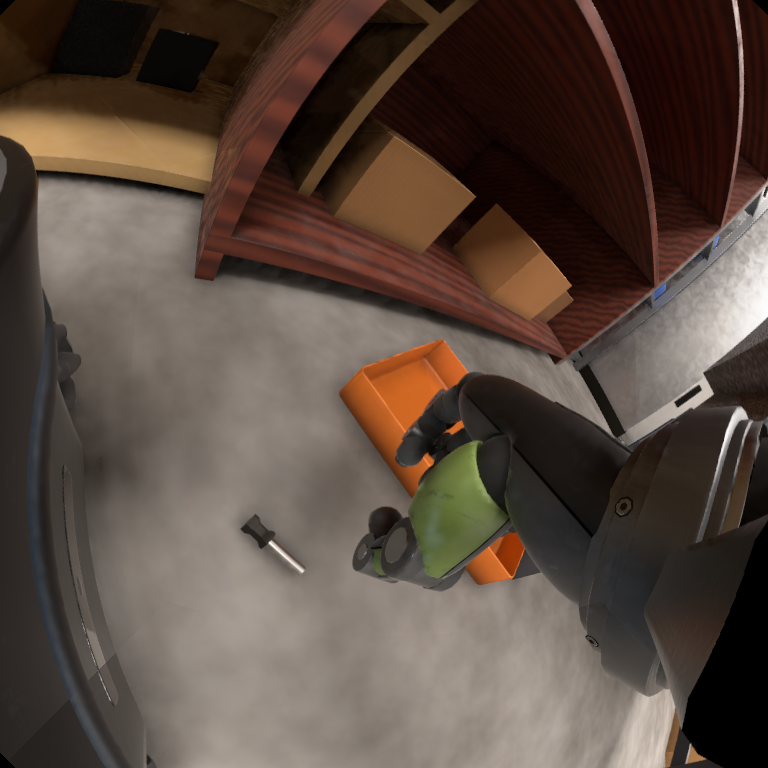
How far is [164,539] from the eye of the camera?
208 millimetres

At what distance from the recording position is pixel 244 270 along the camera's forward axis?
452 millimetres

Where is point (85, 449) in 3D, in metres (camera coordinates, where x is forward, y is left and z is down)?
(0.196, 0.269, 0.059)

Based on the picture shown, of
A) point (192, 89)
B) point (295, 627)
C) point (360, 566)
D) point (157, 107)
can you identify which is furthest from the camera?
point (192, 89)

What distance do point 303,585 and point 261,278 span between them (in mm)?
432

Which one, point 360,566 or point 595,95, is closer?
point 360,566

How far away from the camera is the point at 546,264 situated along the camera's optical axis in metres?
0.832

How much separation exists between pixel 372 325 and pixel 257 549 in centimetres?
42.9

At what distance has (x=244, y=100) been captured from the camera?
40.2 centimetres

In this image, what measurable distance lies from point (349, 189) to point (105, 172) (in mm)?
466

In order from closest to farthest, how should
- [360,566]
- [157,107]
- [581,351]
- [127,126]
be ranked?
[360,566] → [127,126] → [157,107] → [581,351]

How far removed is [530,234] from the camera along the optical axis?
57.23 inches

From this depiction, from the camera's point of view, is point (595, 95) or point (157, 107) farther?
point (157, 107)

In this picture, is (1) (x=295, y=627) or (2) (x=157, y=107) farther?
(2) (x=157, y=107)

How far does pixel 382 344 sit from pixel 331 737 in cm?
57.2

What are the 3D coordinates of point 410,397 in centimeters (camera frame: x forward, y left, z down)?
(52.7, -4.4, 2.2)

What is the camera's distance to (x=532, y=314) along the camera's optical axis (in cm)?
109.1

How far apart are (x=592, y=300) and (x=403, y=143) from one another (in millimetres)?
1207

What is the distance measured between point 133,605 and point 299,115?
0.988 meters

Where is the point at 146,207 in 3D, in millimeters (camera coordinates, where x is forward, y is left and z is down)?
(379, 401, -298)

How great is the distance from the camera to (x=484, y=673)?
0.973ft

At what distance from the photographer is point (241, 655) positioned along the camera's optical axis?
0.186m

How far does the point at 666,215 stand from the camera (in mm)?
908
